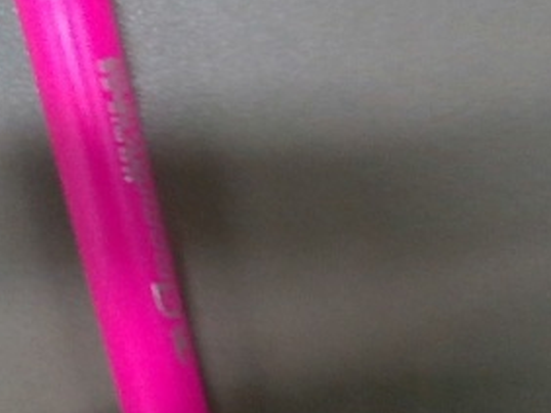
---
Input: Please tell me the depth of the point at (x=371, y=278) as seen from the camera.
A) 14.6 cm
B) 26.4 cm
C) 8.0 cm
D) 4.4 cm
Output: A) 14.6 cm
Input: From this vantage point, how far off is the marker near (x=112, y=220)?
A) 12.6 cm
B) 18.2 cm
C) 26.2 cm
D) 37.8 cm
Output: A) 12.6 cm
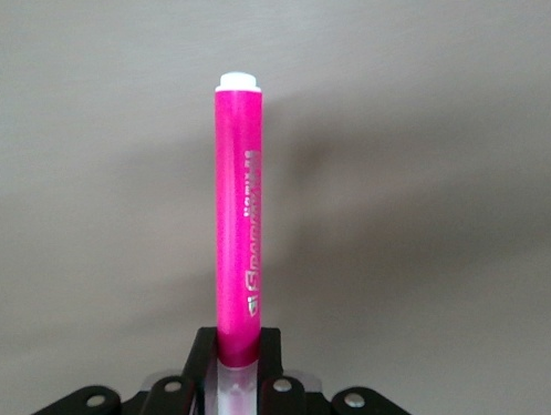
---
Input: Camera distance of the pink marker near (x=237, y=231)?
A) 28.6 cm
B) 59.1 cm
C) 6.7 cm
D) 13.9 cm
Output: D) 13.9 cm
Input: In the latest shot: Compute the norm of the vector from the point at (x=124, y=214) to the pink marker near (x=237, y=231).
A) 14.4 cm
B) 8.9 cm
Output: B) 8.9 cm
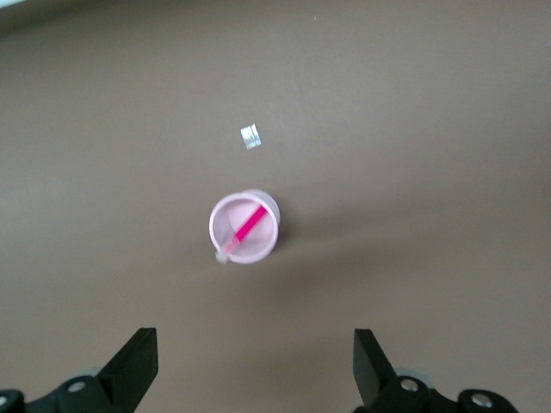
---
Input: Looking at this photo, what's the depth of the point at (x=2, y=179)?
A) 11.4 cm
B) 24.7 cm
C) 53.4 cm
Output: C) 53.4 cm
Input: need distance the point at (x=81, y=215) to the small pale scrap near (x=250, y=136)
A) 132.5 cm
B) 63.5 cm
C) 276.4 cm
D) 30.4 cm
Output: D) 30.4 cm
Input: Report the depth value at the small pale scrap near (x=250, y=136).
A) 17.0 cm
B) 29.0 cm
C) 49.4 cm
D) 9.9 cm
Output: C) 49.4 cm
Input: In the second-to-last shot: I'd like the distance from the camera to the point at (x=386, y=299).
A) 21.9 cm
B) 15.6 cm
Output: A) 21.9 cm
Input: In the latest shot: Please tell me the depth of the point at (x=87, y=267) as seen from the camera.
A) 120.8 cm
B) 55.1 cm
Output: B) 55.1 cm
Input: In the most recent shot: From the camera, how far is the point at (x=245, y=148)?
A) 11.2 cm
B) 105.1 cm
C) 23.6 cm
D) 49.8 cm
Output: D) 49.8 cm
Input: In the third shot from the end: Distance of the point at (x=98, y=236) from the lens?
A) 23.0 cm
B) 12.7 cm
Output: B) 12.7 cm
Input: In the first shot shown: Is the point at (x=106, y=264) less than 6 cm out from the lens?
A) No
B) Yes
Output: A) No
